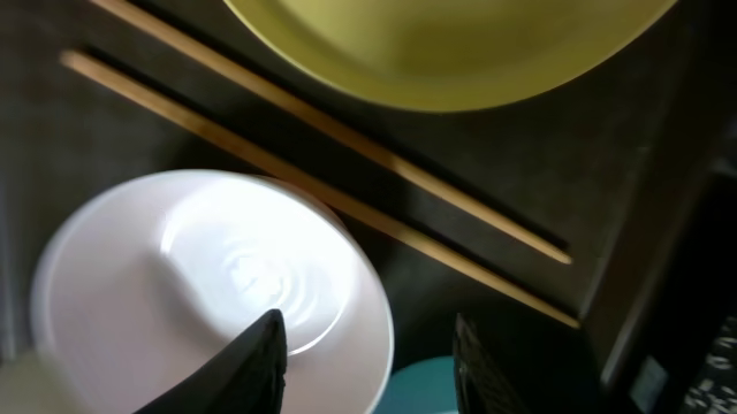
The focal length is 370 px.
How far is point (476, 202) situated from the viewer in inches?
6.34

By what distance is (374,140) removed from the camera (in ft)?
0.506

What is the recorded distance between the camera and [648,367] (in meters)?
0.162

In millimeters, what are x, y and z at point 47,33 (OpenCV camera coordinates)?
(-123, -67, 144)

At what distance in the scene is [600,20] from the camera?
132 millimetres

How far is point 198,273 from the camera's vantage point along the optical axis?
0.563 ft

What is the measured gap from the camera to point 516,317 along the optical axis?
6.94 inches

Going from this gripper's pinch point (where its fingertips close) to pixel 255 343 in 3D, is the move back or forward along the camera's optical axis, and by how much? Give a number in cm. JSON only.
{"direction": "back", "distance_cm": 2.3}

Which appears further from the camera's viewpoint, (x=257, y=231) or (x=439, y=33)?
(x=257, y=231)

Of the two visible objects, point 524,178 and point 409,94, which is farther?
point 524,178

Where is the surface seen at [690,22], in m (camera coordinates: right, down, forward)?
(0.123, -0.069, 0.140)

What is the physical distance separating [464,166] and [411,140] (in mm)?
25

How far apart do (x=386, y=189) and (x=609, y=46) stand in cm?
9.4

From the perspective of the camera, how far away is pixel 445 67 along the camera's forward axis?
0.473 ft

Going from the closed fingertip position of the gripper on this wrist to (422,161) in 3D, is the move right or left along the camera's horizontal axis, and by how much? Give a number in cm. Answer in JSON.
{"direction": "right", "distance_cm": 2.4}

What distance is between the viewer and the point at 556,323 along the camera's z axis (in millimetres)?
177

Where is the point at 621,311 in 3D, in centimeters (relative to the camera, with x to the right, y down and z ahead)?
(12.0, 5.0, 17.3)

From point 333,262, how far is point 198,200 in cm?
6.4

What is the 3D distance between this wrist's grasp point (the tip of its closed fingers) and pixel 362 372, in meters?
0.064

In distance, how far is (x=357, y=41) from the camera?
14.2 cm

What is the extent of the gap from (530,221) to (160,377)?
0.171 meters

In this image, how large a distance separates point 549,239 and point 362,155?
0.091m

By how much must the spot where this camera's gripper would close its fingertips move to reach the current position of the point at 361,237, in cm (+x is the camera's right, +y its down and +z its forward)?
(-0.2, -2.1, 7.1)

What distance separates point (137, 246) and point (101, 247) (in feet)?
0.051

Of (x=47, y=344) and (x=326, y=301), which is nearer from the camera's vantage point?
(x=47, y=344)
